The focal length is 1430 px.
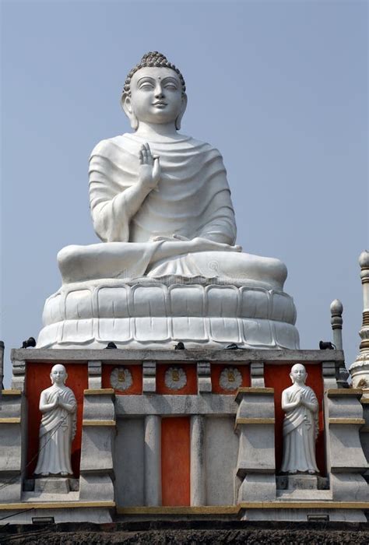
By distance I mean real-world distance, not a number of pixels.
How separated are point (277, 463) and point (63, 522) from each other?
8.83ft

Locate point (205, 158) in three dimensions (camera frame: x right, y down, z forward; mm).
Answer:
(296, -1635, 20562)

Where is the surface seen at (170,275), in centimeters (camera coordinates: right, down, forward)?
(-18, 3, 1802)

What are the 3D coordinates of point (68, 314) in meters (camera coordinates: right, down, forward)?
(-1.47, 0.52, 18.06)

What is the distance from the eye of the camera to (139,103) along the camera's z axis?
20953 millimetres

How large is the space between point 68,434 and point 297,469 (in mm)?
2639

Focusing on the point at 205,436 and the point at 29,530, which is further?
the point at 205,436

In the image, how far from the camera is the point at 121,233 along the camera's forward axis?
1953 cm

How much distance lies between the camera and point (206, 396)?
1678 centimetres

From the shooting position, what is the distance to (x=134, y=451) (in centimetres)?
1666

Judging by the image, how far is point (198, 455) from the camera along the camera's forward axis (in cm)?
1658

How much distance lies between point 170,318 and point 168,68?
485 cm

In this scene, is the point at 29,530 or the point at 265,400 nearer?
the point at 29,530

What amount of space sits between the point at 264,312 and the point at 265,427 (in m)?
2.23

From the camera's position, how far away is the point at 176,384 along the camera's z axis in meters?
16.9

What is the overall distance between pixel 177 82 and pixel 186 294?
4474 mm

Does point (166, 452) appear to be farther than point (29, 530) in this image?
Yes

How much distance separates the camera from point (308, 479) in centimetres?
1619

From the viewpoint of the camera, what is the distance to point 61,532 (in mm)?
13523

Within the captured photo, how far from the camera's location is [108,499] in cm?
1575

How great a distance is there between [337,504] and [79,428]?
3.14 meters
